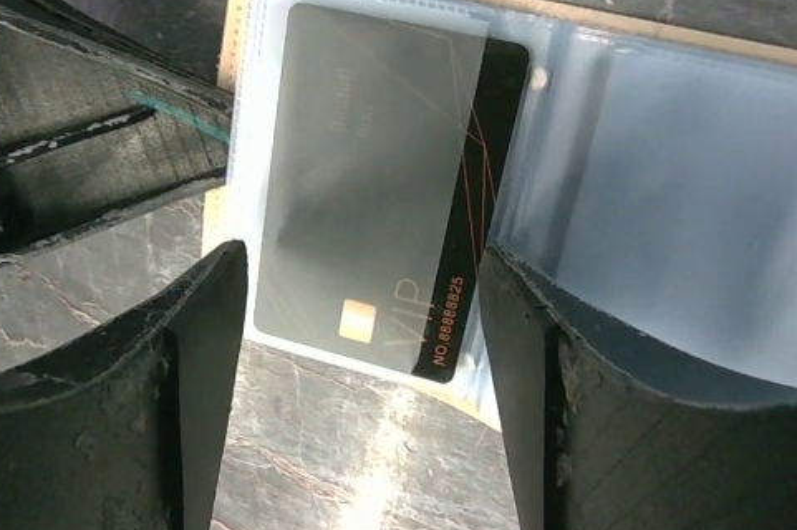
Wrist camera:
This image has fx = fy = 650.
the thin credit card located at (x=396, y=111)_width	5.5 centimeters
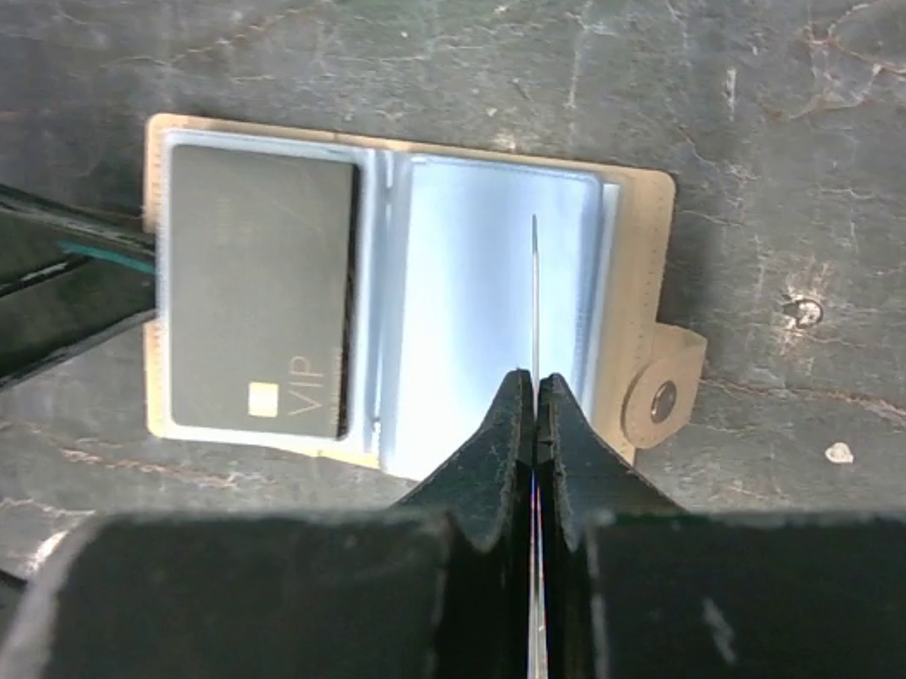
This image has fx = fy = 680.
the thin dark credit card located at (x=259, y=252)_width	5.3 centimeters
